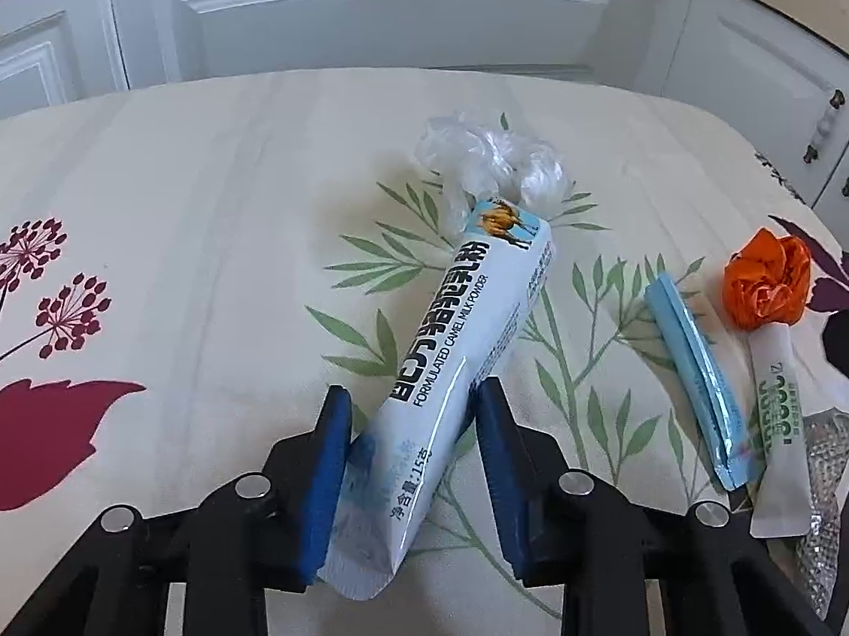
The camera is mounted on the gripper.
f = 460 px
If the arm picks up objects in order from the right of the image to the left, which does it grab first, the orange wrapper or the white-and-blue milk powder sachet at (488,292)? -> the orange wrapper
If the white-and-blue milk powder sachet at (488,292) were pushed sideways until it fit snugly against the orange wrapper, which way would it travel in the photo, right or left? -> right
